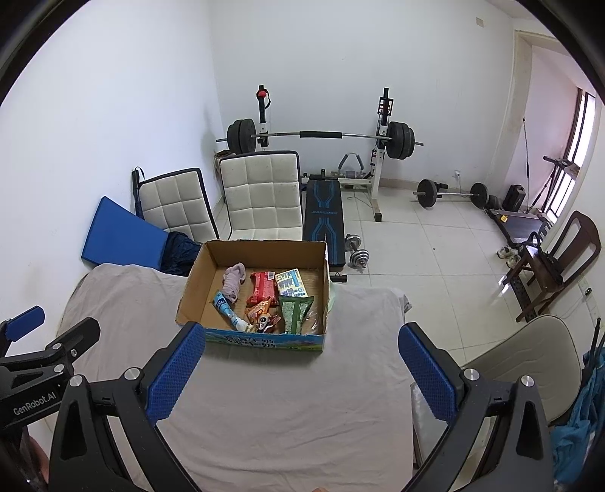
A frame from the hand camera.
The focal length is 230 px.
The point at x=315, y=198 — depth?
Approximately 5.4 feet.
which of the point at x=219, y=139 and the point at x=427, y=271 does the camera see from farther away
The point at x=219, y=139.
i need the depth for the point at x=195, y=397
Approximately 1.3 feet.
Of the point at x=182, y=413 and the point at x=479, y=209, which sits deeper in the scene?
The point at x=479, y=209.
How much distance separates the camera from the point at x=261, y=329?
Approximately 1.6 feet.
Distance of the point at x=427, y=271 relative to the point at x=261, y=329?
Approximately 4.1 feet.
